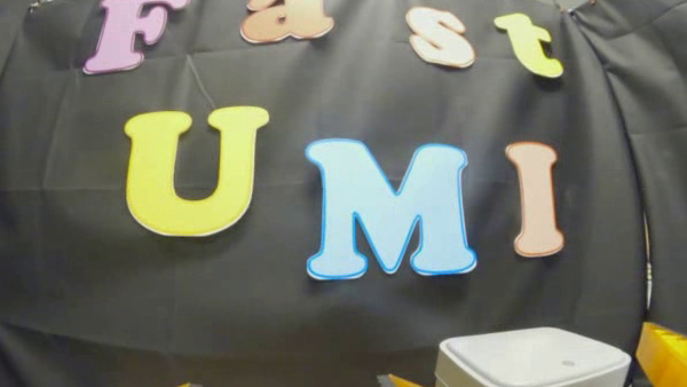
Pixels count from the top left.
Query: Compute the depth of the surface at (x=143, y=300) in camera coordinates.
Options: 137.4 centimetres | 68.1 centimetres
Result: 68.1 centimetres
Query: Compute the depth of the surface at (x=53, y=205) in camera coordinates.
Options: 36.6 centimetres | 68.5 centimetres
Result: 68.5 centimetres
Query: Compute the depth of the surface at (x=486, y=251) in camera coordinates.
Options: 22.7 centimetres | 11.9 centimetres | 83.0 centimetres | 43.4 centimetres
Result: 83.0 centimetres
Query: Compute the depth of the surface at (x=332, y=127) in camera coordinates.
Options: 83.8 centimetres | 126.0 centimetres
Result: 83.8 centimetres
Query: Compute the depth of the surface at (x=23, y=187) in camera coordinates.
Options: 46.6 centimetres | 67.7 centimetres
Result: 67.7 centimetres
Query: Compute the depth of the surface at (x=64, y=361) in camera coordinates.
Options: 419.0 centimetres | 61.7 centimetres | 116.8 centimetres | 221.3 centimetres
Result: 61.7 centimetres
